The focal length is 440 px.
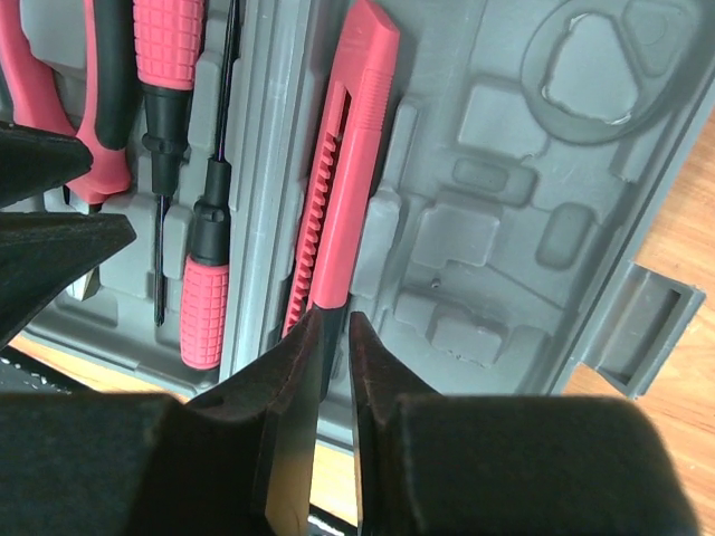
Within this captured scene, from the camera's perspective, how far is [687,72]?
12.4 centimetres

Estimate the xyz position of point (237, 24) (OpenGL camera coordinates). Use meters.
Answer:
(-0.040, 0.083, -0.148)

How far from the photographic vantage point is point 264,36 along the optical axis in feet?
0.456

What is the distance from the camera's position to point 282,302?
181 mm

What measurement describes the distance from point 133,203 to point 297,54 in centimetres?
9.4

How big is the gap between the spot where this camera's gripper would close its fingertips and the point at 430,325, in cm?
4.1

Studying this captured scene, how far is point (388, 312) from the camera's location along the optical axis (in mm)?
179

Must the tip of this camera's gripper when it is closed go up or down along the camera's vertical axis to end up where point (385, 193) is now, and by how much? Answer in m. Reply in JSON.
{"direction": "up", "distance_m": 0.046}

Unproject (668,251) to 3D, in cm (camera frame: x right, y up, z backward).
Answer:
(11.4, 0.5, -15.5)

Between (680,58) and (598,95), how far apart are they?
23 mm

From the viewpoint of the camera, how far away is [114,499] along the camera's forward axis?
0.096ft

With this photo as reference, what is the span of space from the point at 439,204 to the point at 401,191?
0.016 m

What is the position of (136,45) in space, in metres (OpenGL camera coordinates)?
(-0.076, 0.077, -0.151)

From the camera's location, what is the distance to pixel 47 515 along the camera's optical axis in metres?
0.029

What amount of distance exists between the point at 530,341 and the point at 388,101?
106 mm

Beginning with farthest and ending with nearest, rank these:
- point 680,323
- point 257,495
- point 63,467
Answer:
point 680,323 → point 257,495 → point 63,467

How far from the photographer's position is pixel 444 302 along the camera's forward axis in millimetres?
168

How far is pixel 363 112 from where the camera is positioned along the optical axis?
0.146 metres

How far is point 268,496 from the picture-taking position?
6.3 centimetres

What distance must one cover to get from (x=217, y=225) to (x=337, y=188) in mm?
53

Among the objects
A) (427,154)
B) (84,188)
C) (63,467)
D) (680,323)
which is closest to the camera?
(63,467)

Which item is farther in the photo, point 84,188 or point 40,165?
point 84,188

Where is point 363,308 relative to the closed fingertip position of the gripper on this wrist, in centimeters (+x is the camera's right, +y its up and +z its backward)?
(1.0, 0.2, -3.0)

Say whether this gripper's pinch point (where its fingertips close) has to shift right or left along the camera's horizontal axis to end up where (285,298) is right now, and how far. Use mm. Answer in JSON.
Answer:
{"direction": "left", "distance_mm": 22}

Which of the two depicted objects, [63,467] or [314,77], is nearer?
[63,467]
